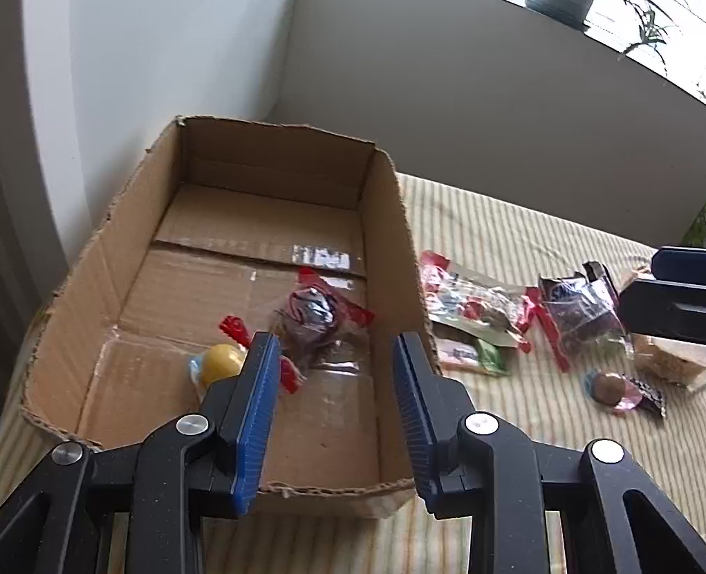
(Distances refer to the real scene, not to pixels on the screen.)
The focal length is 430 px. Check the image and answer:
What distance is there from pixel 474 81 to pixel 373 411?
698 mm

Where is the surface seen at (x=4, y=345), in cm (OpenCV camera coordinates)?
(-32.0, 6.7, 29.4)

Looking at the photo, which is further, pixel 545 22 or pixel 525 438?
pixel 545 22

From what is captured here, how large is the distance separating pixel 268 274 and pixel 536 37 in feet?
2.281

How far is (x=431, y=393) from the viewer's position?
9.3cm

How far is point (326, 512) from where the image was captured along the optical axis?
0.172 metres

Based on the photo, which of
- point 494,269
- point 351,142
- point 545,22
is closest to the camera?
point 351,142

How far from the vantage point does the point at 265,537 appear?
0.549ft

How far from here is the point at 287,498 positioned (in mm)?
135

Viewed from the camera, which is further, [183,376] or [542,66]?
[542,66]

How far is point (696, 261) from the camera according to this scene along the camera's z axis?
0.152 m

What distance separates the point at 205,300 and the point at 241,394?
0.171 m

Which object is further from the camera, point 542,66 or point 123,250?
point 542,66

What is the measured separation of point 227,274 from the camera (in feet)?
0.878

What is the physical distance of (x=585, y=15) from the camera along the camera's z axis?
23.95 inches

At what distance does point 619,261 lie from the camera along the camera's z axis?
15.95 inches

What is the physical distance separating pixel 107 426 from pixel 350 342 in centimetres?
14.5

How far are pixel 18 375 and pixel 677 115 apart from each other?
111.9 centimetres

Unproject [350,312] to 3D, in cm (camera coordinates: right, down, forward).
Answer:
(-0.1, 1.6, 25.3)

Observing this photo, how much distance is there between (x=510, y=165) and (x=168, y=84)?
725mm

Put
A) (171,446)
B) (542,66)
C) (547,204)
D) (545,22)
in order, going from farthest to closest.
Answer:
(547,204), (542,66), (545,22), (171,446)

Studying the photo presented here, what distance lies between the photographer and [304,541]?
0.170 meters

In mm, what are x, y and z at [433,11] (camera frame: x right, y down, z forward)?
(148, -480, 625)
